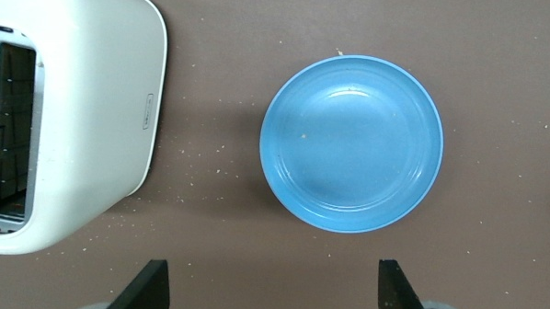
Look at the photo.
In the image from the wrist camera, what shift lines the gripper up on the blue plate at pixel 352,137 (centimetres)? No need to be exact.
right: 7 cm and up: 4 cm
sideways move needed to align with the toaster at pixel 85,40 (centimetres)? No need to be exact.
left: 14 cm
Give the along-axis distance from the fingertip plane to the toaster. Report lengths in centimetres. No need to be exact.
approximately 9 cm
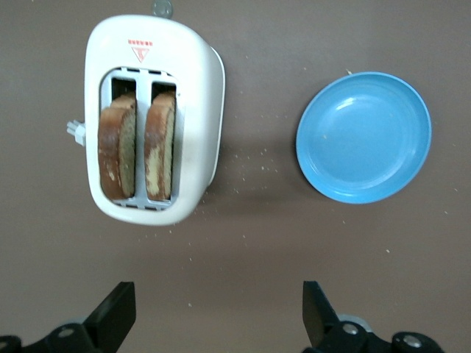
In the image from the wrist camera, what shift lines the gripper up on the bread slice at pixel 160,115 (centimetres)? No need to be exact.
left: 6 cm and up: 11 cm
sideways move needed to align with the blue plate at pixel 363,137 (centimetres)? No need to be exact.
right: 21 cm
Give the along-axis distance from the fingertip plane to the bread slice at pixel 160,115. Report lengths in centimetres. No need to be exact.
approximately 10 cm
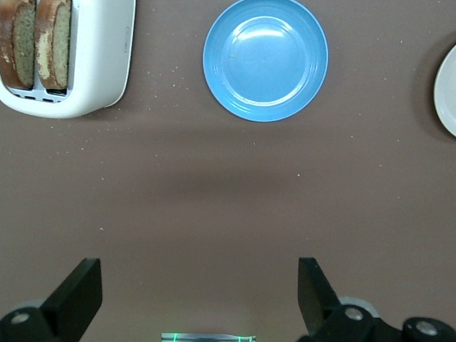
In the image from the wrist camera, what shift lines the gripper up on the blue plate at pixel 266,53 (centimetres)? No need to be exact.
right: 8 cm and up: 17 cm
sideways move needed to align with the bread slice at pixel 15,14 (centimetres)? No need to be exact.
left: 21 cm
Give the along-axis distance from the fingertip plane to the bread slice at pixel 15,14. Report lengths in centimetres. No need to be exact.
approximately 20 cm
